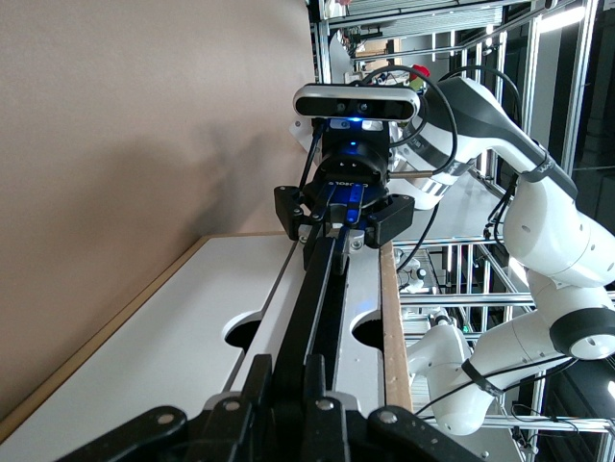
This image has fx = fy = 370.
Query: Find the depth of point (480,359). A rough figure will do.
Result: About 72 cm.
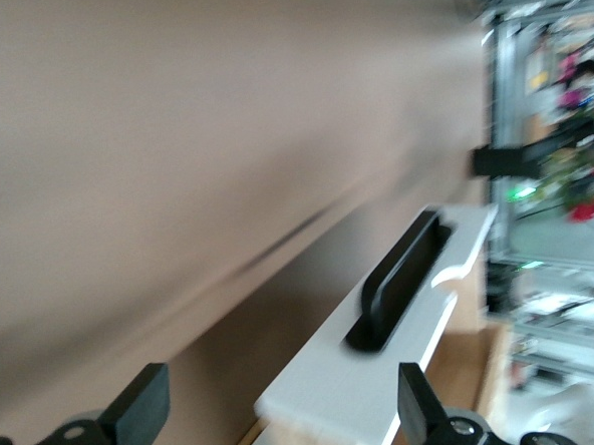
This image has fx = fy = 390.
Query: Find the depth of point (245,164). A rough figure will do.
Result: About 36 cm.
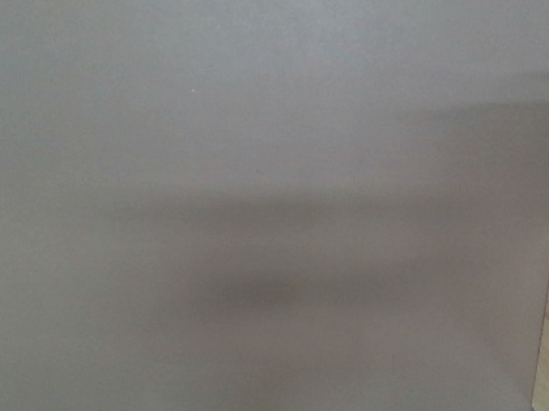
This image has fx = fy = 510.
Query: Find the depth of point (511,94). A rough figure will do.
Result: About 54 cm.
